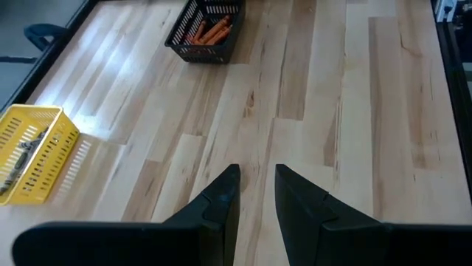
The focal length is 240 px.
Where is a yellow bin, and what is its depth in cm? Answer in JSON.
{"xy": [26, 119], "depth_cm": 40.7}
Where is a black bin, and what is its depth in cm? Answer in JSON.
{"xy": [197, 55], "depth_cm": 40.5}
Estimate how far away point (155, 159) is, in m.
0.36
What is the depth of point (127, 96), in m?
0.43
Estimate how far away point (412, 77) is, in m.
0.34
